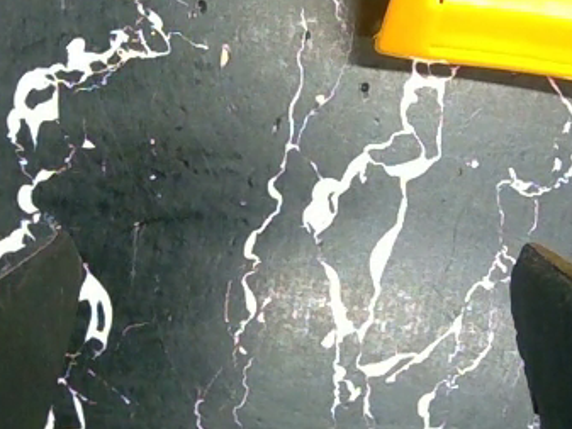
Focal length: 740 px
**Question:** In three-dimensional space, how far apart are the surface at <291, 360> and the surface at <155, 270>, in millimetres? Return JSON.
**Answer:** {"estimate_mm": 60}

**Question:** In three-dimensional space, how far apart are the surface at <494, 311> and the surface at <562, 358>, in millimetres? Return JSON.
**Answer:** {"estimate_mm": 160}

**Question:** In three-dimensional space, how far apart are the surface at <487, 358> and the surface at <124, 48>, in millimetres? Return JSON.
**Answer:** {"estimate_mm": 175}

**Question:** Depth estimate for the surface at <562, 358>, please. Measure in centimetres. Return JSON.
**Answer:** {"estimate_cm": 12.0}

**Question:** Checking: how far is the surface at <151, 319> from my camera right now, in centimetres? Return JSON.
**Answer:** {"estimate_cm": 26.7}

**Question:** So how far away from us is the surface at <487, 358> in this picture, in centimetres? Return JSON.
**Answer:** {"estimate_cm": 27.9}

